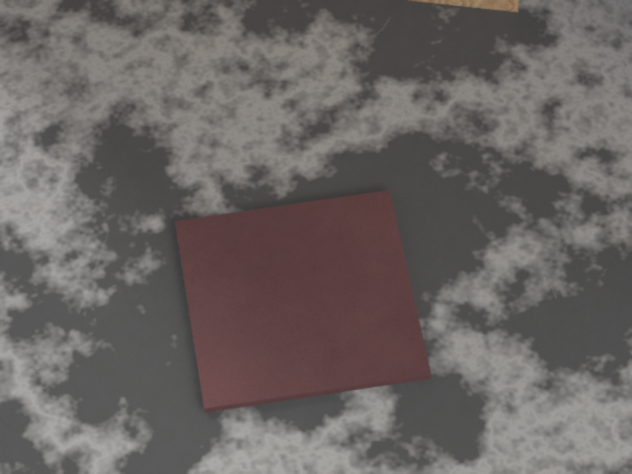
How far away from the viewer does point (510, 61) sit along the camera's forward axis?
0.788m

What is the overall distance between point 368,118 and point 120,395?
5.48 inches

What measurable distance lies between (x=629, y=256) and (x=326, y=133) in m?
0.115

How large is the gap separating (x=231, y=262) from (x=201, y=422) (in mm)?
61

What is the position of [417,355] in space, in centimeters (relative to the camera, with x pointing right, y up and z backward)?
(3.3, -3.9, -71.6)

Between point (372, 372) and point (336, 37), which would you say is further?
point (336, 37)

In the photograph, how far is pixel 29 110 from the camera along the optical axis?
779 millimetres

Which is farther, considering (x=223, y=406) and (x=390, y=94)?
(x=390, y=94)

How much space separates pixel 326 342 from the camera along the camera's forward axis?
719mm

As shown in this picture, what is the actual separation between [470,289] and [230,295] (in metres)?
0.081

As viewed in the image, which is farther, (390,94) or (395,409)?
(390,94)

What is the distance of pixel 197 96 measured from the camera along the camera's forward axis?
781 mm

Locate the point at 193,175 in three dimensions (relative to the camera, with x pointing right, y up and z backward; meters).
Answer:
(-0.043, 0.022, -0.762)

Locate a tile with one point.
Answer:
[300,301]

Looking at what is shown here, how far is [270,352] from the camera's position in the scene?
0.717 meters

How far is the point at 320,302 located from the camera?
0.728 metres

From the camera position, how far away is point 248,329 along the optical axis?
0.722 metres

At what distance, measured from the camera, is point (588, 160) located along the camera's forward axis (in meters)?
0.763
